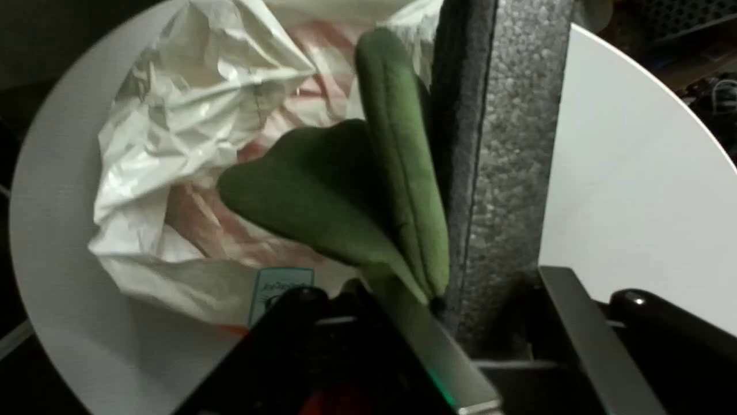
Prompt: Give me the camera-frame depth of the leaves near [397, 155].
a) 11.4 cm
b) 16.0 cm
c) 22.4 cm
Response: a

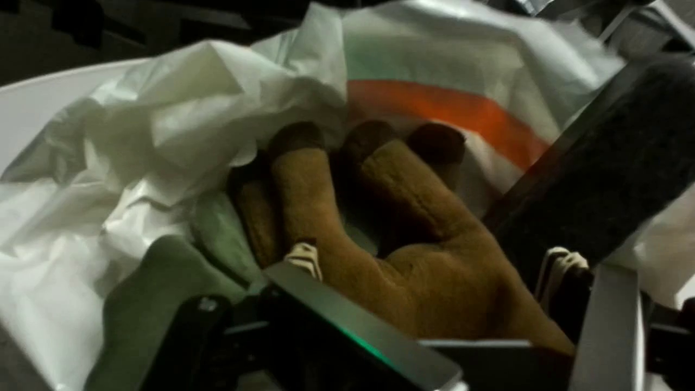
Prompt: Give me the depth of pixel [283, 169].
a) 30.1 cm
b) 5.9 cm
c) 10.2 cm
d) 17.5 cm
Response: d

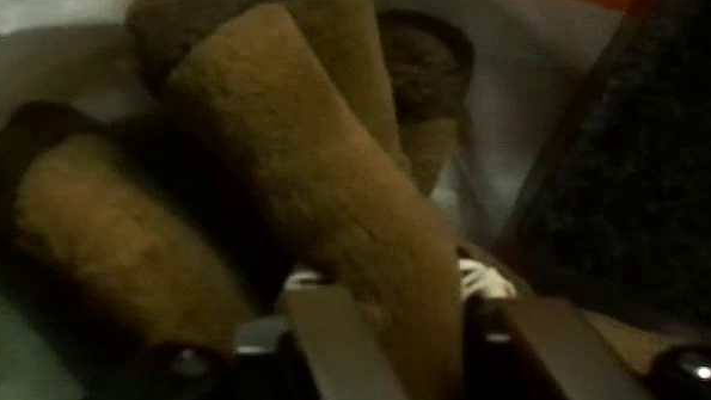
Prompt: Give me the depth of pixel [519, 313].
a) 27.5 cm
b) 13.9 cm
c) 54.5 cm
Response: b

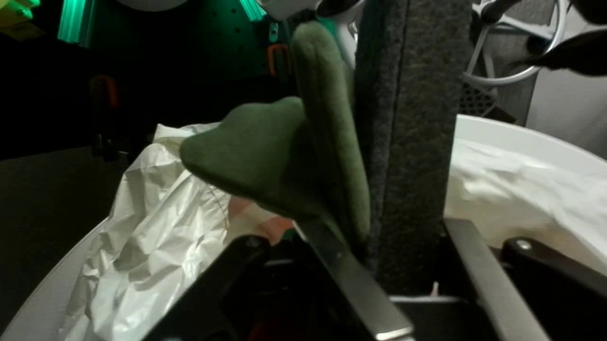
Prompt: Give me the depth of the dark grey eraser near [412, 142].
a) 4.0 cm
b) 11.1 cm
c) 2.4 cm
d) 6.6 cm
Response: b

